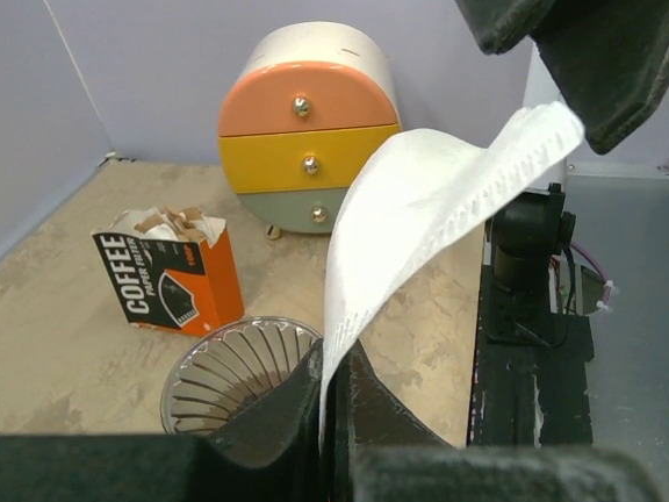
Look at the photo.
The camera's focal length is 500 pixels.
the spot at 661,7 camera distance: 9.5 cm
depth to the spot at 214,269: 55.3 cm
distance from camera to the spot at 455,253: 66.9 cm
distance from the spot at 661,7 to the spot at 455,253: 58.5 cm
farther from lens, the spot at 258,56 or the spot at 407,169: The spot at 258,56
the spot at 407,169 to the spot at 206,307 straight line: 48.6 cm
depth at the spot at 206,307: 57.4 cm
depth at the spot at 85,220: 83.5 cm
